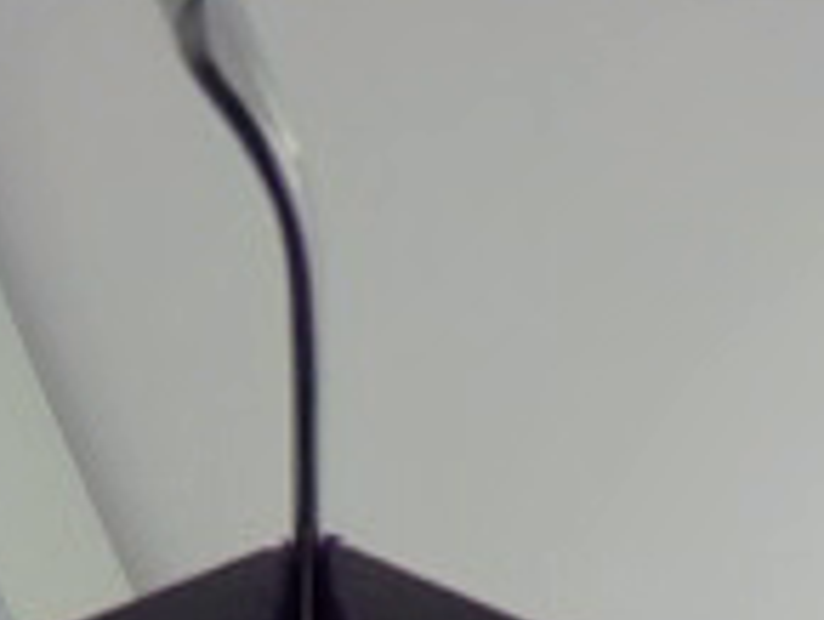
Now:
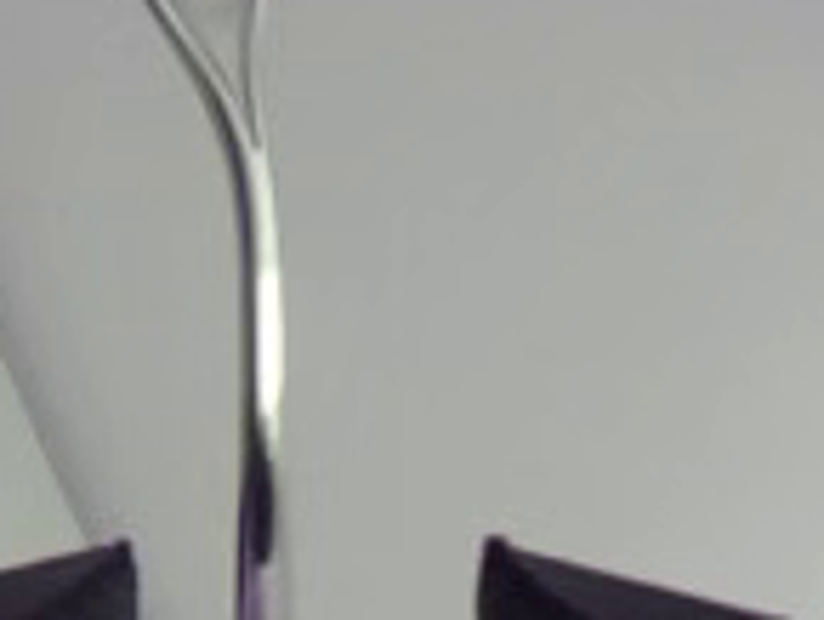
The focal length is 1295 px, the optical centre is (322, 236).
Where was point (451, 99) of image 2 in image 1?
[469, 24]
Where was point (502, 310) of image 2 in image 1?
[513, 245]
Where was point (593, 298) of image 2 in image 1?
[607, 237]
